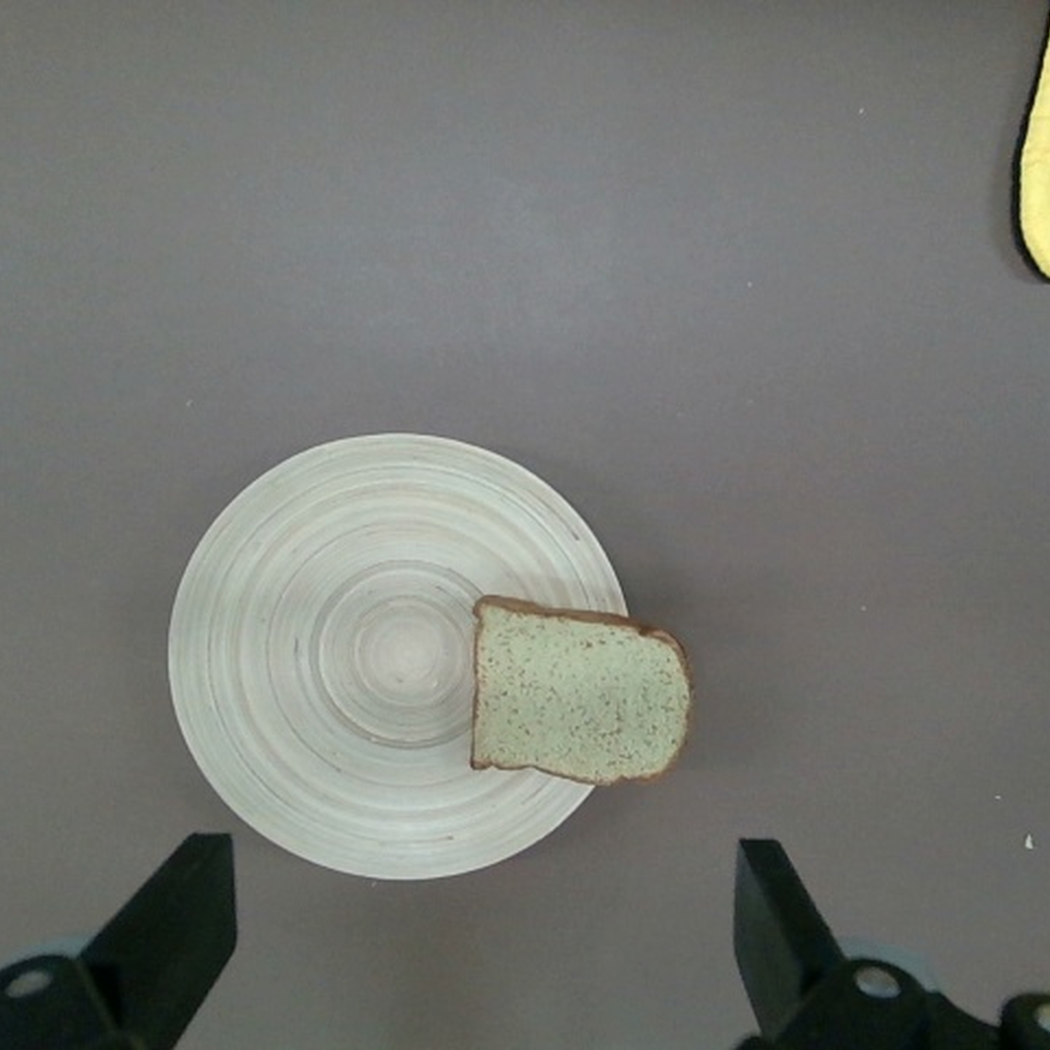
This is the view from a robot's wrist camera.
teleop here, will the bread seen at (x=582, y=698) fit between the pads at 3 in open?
no
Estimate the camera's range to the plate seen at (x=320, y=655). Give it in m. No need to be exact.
0.57
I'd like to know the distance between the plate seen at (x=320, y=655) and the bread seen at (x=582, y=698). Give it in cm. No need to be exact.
18
